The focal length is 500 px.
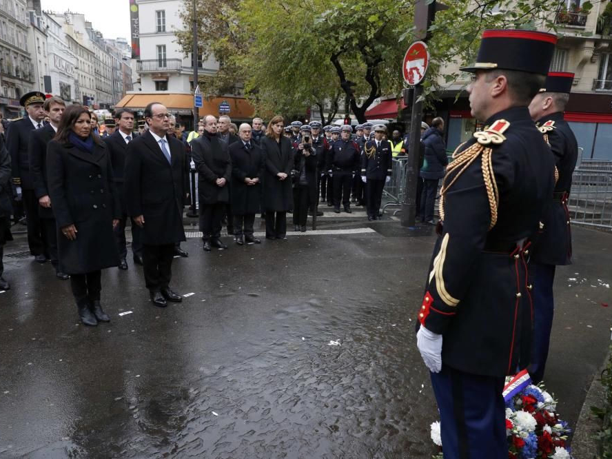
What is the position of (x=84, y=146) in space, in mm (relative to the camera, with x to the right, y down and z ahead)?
(-2152, -807, 4849)

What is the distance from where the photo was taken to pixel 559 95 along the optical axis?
365 cm

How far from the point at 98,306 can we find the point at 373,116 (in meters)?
26.8

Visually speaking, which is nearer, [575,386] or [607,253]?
[575,386]

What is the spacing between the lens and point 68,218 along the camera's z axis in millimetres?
4747

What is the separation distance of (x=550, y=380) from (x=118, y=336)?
12.5 ft

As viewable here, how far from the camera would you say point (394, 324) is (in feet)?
16.8

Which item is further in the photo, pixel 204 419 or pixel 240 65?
pixel 240 65

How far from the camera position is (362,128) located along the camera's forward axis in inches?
539

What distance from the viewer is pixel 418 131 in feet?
32.0

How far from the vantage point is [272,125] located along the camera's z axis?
8.68 meters

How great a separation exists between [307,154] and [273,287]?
3958 mm

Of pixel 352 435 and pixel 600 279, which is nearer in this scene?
pixel 352 435

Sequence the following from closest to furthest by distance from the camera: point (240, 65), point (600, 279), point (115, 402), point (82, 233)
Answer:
point (115, 402)
point (82, 233)
point (600, 279)
point (240, 65)

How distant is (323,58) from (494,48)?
57.6 feet

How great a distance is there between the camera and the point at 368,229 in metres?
9.85

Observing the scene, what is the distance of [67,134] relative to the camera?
4759 millimetres

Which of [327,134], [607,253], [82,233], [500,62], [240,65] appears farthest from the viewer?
[240,65]

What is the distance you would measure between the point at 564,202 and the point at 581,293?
3.00 m

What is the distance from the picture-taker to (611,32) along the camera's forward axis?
2557cm

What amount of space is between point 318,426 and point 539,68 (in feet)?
8.18

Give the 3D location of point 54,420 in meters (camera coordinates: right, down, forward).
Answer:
(-1.71, 1.29, 3.38)

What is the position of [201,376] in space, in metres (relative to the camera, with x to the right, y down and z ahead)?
(-0.83, 1.18, 4.00)
